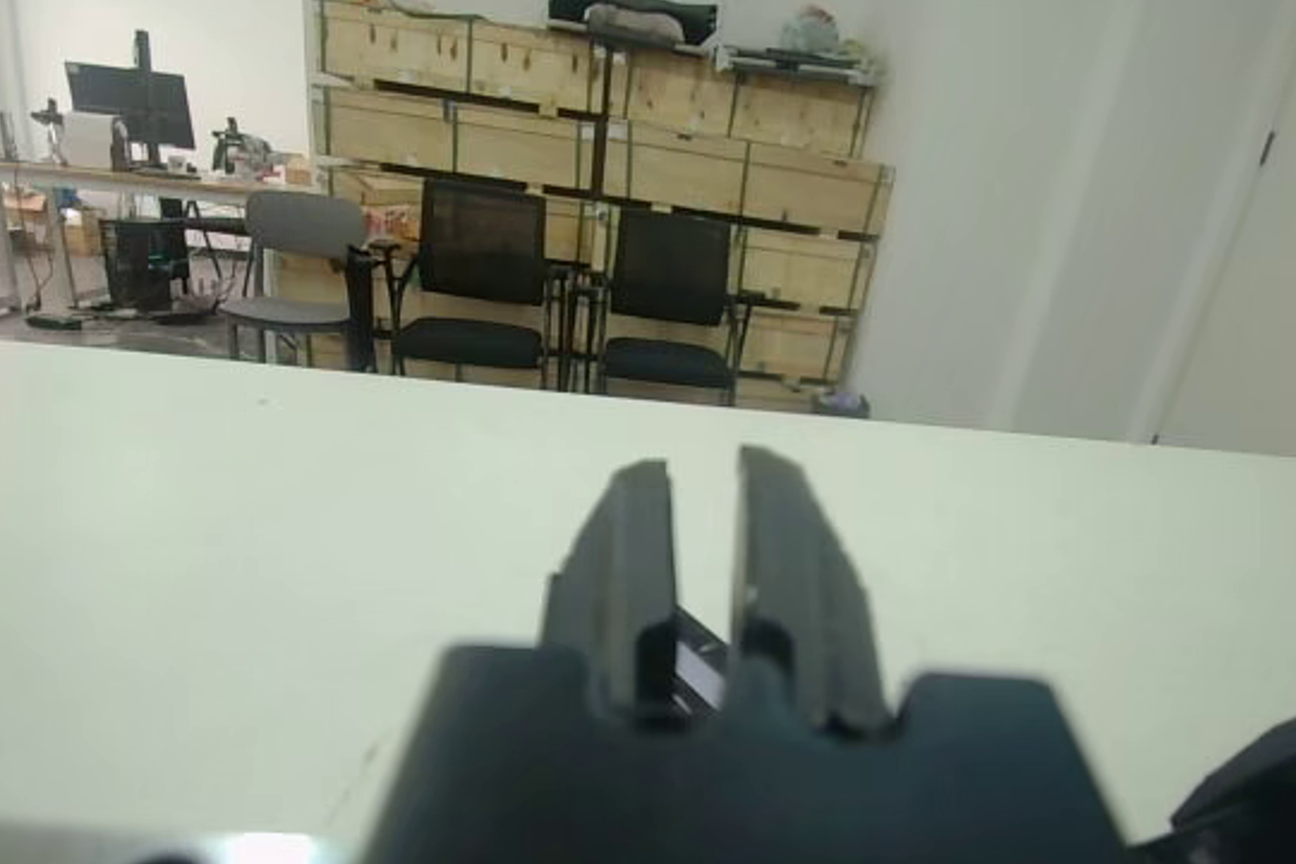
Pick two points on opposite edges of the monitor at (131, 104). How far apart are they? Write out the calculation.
Actual span ≈ 45.8 cm
Opposite edges: (74, 98), (188, 111)
Apparent span = √((188 - 74)² + (111 - 98)²) = 115 px
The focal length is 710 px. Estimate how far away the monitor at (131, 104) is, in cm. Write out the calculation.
Depth = focal length · actual span / apparent span = 710 · 45.8 / 115 = 282.8 cm
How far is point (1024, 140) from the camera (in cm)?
251.9
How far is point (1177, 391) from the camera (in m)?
2.796
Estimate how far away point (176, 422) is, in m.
0.457
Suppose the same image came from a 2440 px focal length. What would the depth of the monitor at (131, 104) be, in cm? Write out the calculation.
Depth = focal length · actual span / apparent span = 2440 · 45.8 / 115 = 971.8 cm
